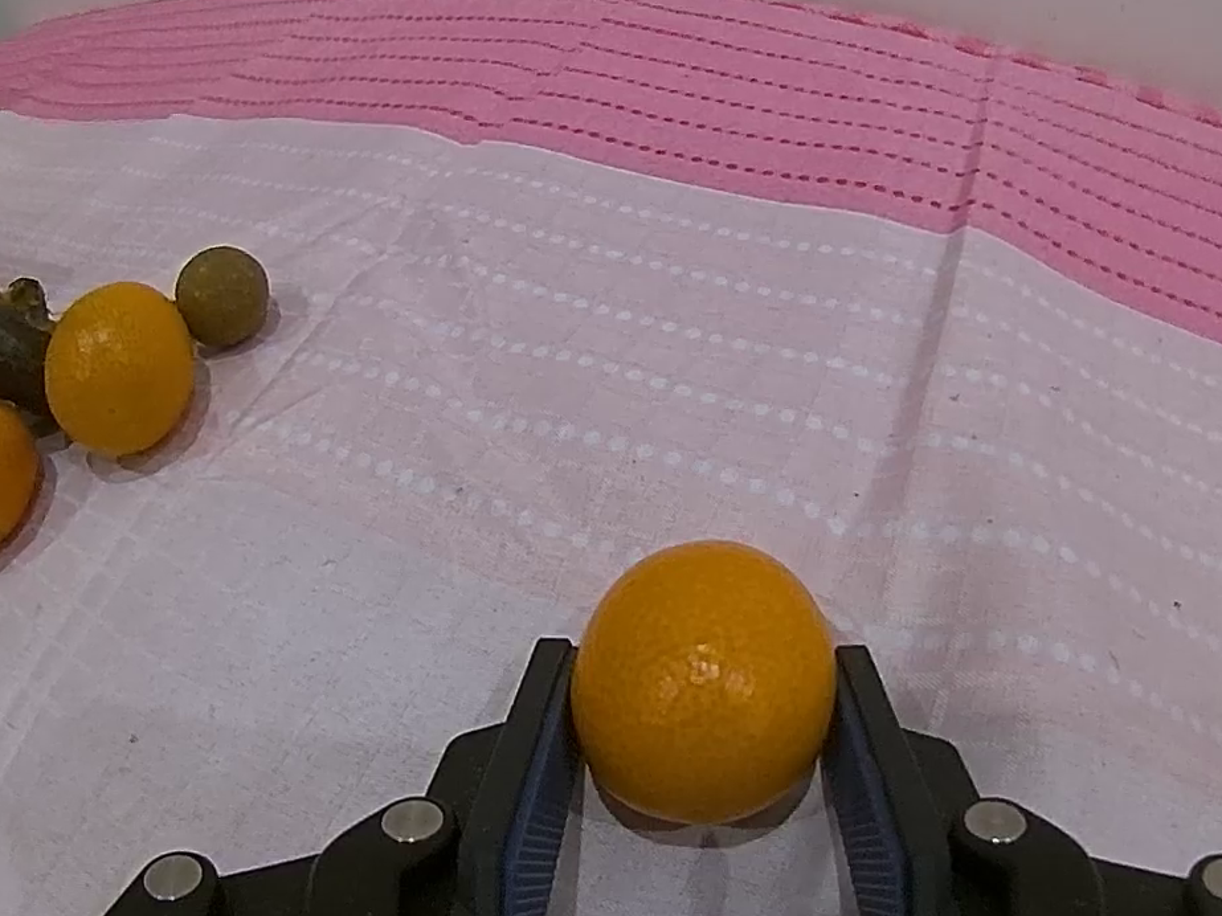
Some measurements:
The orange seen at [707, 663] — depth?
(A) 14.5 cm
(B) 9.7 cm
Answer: (B)
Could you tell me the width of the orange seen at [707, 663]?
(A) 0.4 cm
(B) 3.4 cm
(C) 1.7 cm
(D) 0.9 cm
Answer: (B)
